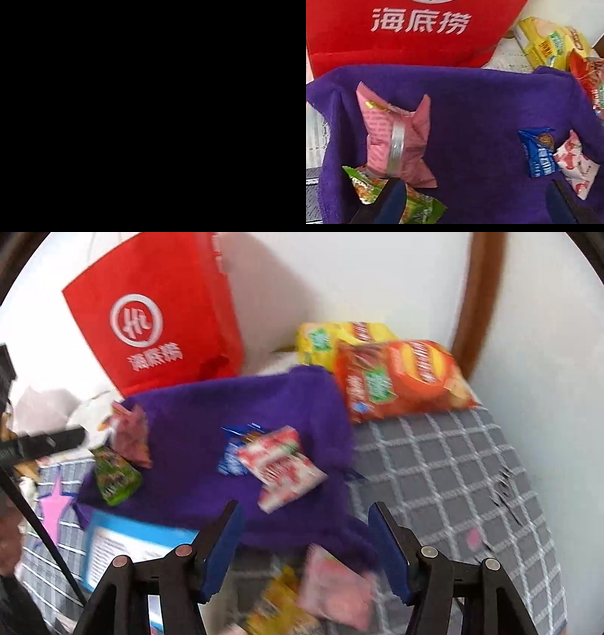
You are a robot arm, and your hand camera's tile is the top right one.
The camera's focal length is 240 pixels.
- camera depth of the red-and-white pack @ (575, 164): 27.1 centimetres
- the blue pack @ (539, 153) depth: 27.3 centimetres
